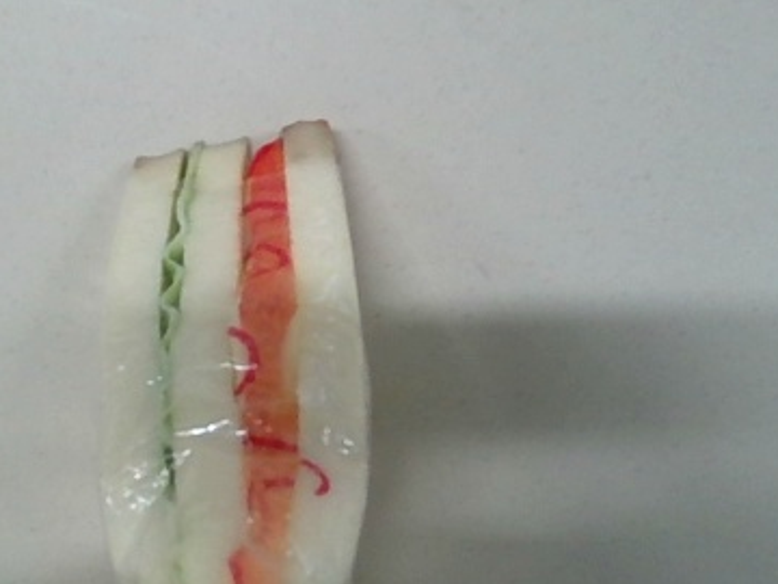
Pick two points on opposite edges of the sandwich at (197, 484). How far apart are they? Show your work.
Physical size: about 4.5 cm
Edges: (102, 484), (366, 484)
Apparent size = 366 - 102 = 264 px
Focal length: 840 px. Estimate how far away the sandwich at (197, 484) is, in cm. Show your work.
Depth = focal length * physical size / apparent size = 840 * 4.5 / 264 = 14.3 cm
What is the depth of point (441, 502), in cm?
21.2
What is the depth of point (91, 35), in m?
0.194
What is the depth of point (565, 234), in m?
0.198
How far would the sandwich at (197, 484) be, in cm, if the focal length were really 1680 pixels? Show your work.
Depth = focal length * physical size / apparent size = 1680 * 4.5 / 264 = 28.6 cm
